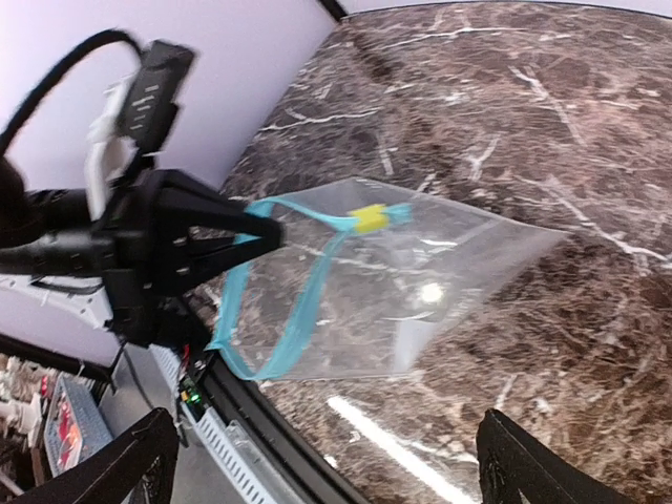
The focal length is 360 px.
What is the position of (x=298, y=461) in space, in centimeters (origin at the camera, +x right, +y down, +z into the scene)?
(-3.1, 23.4, 35.6)

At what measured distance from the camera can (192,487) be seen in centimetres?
42.3

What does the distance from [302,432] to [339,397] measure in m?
0.062

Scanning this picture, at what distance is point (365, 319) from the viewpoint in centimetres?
38.4

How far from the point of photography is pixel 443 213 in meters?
0.378

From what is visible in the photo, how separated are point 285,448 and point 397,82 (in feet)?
1.754

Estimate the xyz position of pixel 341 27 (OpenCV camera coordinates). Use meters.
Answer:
(0.034, -0.502, 0.697)

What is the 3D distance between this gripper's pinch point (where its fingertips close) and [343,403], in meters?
0.285

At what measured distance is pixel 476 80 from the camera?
42.1 cm

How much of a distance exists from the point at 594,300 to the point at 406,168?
0.882 feet

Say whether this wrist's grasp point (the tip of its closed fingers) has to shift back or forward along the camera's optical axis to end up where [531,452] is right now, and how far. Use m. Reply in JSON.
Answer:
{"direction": "back", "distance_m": 0.027}

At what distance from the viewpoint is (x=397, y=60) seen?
53.2 centimetres

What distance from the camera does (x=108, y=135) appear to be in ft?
0.482

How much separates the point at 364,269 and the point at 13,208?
1.137 feet

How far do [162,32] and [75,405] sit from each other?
0.794 metres

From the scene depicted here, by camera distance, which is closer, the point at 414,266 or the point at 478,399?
the point at 478,399

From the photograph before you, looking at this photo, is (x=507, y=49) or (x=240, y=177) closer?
(x=507, y=49)

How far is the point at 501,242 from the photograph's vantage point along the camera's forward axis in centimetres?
32.6

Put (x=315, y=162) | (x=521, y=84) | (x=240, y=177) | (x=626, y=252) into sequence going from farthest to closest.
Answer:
(x=240, y=177)
(x=315, y=162)
(x=521, y=84)
(x=626, y=252)

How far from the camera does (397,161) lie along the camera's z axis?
1.469 ft

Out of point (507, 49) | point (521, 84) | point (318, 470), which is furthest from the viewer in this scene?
point (507, 49)

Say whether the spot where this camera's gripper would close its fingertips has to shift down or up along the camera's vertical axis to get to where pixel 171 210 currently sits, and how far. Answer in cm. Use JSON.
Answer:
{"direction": "up", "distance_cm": 7.4}

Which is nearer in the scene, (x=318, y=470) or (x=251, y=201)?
(x=318, y=470)

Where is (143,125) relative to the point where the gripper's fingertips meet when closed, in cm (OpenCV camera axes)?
(-8.6, -11.1, 5.3)

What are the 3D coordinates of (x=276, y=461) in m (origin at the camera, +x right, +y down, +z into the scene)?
(-0.058, 0.244, 0.371)

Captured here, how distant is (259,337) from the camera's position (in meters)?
0.466

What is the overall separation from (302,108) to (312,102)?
0.022 metres
